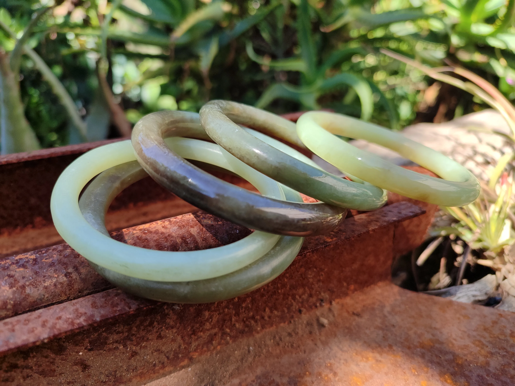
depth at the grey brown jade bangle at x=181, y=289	11.5 cm
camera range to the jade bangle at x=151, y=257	11.0 cm
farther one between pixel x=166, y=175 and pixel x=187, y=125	pixel x=187, y=125
